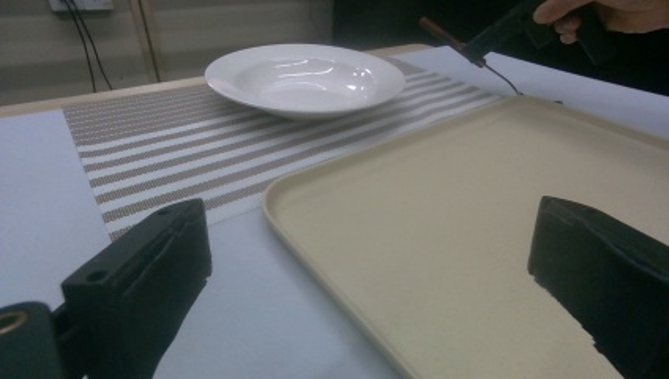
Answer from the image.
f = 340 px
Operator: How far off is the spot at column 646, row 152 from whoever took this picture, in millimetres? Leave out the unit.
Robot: 333
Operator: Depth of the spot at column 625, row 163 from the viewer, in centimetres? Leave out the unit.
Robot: 32
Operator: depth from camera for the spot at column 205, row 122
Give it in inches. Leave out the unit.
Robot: 13
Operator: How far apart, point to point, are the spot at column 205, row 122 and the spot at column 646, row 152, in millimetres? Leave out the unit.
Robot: 433
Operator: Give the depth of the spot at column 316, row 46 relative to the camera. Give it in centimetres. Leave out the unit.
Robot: 46
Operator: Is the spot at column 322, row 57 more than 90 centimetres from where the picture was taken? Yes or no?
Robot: no
